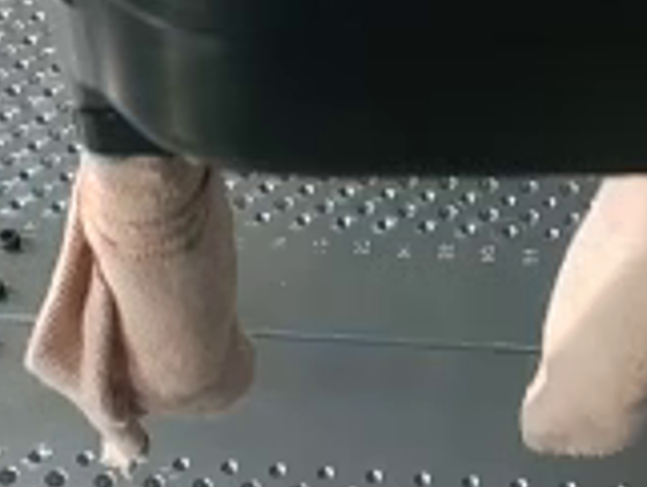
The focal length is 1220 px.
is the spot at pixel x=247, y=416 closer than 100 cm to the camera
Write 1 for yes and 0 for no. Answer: 1
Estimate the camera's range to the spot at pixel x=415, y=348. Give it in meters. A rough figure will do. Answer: 0.54 m
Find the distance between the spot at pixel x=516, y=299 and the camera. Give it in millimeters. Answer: 559 mm
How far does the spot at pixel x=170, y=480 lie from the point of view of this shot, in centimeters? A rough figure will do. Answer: 50 cm
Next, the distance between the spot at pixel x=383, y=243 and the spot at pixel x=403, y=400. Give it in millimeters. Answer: 90 mm
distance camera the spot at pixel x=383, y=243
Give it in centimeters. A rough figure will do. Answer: 58 cm
